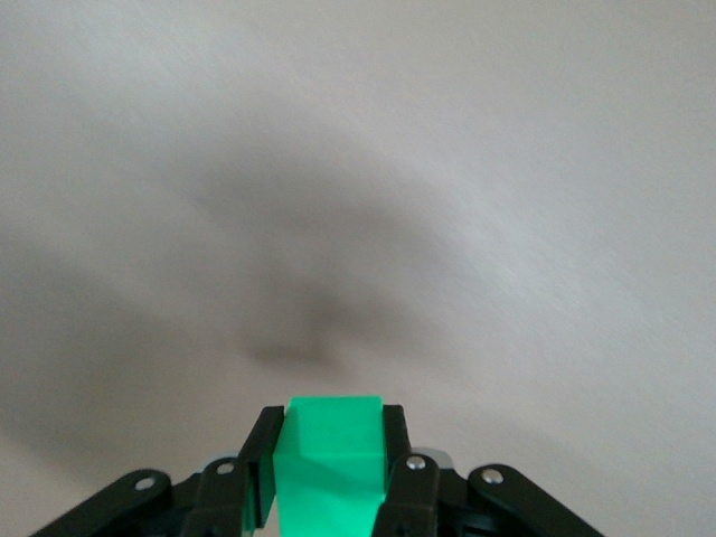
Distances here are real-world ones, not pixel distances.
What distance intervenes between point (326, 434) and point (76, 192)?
227 millimetres

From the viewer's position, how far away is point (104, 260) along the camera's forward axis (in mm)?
266

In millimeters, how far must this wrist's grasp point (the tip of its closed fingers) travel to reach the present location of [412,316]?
101

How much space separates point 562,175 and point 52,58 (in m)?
0.30

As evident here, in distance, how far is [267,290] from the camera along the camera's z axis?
257 millimetres

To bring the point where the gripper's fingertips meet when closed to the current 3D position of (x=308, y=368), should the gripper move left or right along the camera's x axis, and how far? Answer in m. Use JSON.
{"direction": "left", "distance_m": 0.021}

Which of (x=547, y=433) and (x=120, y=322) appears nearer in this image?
(x=547, y=433)

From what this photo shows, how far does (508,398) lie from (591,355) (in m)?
0.05

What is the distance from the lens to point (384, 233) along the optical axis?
246 millimetres

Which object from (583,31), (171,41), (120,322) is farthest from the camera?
(120,322)

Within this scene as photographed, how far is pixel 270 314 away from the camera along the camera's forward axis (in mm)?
258

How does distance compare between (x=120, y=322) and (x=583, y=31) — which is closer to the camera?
(x=583, y=31)

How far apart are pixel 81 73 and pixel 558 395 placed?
33.6 centimetres

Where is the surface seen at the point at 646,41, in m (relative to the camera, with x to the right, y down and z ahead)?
(0.146, -0.117, 0.220)

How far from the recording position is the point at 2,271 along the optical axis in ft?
0.90

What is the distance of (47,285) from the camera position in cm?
27.2

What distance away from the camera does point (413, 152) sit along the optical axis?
0.24 metres

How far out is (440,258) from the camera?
244 millimetres

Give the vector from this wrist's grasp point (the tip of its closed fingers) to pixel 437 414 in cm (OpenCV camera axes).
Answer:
(5.6, 2.5, 9.1)

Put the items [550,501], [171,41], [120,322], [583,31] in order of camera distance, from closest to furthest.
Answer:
1. [550,501]
2. [583,31]
3. [171,41]
4. [120,322]

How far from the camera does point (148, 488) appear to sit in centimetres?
10.5

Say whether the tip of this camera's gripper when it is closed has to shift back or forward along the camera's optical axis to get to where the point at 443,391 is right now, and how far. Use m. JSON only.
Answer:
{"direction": "forward", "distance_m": 0.089}

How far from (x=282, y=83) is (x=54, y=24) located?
142mm

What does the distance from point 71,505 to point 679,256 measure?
15.99 inches

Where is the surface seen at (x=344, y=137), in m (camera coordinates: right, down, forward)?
(-0.009, -0.074, 0.242)

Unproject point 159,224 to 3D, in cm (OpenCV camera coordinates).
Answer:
(-12.1, -2.8, 25.9)
